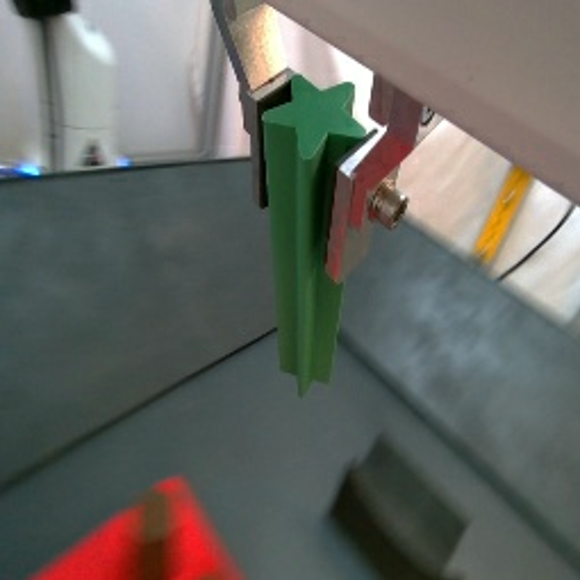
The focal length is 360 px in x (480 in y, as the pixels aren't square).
### which one closer to camera, the spot at [199, 528] or the spot at [471, 296]?
A) the spot at [199, 528]
B) the spot at [471, 296]
A)

### Is the spot at [371, 362] more distant from the camera than 0.36 metres?
A) No
B) Yes
B)

### Tell me if the spot at [330, 155] is beyond 0.05 metres from the camera.
A) No
B) Yes
B)

### How much further away from here is the spot at [76, 196] than the spot at [69, 494]?
A) 0.028 metres
B) 0.054 metres
B)

### Camera-to-spot at [553, 469] range?
A) 0.477 metres
B) 0.718 metres
A)

### If I drew a straight line from the spot at [76, 196] to the spot at [471, 296], how long would it be?
A) 0.567 metres
B) 0.838 metres
A)

